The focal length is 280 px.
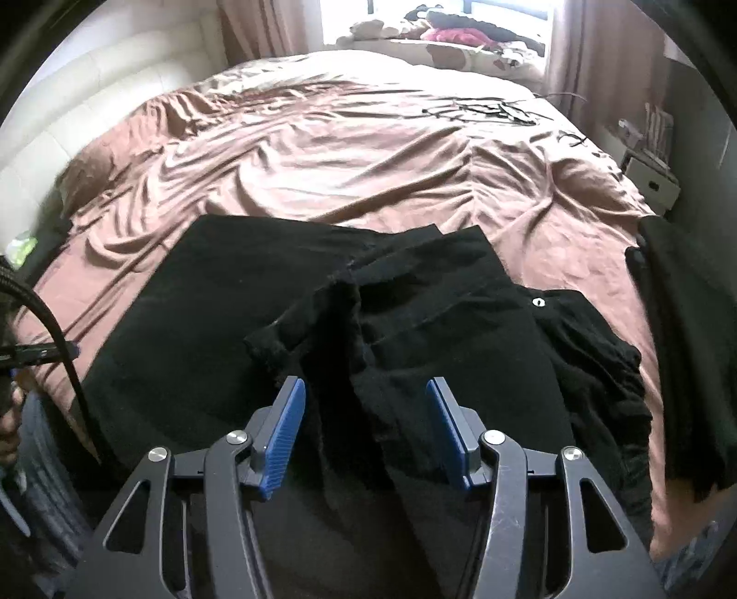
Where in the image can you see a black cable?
(60, 349)

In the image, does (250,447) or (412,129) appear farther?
(412,129)

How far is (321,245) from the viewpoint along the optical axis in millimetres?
266

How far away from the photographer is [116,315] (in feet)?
0.840

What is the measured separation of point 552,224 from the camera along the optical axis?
319 mm

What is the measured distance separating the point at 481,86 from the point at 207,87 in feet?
3.063

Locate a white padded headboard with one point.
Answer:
[92,106]

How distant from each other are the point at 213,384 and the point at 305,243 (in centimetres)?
15.2

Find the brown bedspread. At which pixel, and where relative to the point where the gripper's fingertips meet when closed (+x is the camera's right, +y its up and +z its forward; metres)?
(322,152), offset (-0.067, 0.288, 0.281)

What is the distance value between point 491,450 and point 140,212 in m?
0.571

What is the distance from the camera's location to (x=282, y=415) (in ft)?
0.294

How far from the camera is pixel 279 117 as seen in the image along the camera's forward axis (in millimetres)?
534

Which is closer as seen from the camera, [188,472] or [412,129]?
[188,472]

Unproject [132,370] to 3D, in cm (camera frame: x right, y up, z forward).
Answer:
(-19.3, -4.7, 18.7)

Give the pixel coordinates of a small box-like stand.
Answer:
(653, 180)

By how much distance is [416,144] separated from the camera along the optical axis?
0.400m

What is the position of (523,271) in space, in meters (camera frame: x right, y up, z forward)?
(0.169, 0.045, 0.278)

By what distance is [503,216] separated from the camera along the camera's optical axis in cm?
32.1

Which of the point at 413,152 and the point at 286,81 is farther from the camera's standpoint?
the point at 286,81

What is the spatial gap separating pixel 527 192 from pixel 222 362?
0.425 metres

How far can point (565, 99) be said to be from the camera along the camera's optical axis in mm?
885
